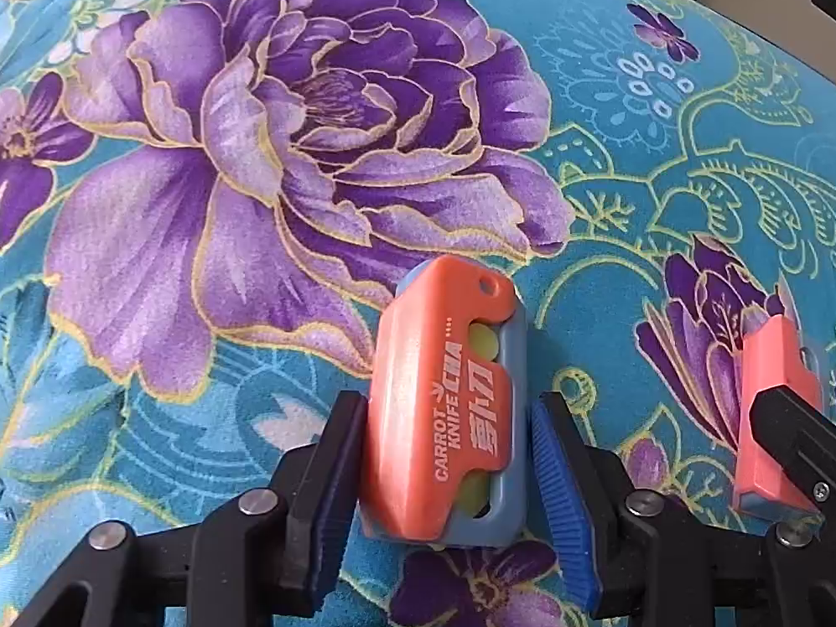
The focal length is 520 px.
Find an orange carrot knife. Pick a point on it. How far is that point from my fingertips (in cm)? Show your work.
Where the fingertips would meet: pixel (441, 404), depth: about 13.1 cm
Orange carrot knife: pixel (444, 404), depth: about 10.9 cm
Forward = object depth - fingertip depth = 10.9 - 13.1 = -2.2 cm
Right of the fingertips: about 0.1 cm
Down from the fingertips: about -0.6 cm
Straight-line distance = sqrt(forward^2 + right^2 + down^2) = sqrt((-2.2)^2 + 0.1^2 + (-0.6)^2) = 2.3 cm
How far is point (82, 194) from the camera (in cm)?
13.2
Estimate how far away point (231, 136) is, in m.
0.156
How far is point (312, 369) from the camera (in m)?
0.128
